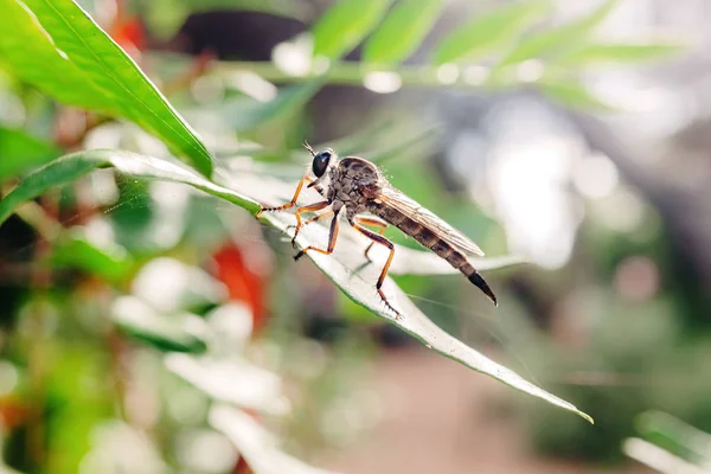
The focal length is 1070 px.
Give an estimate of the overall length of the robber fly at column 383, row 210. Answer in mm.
17 millimeters

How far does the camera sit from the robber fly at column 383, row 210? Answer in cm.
8.3 centimeters

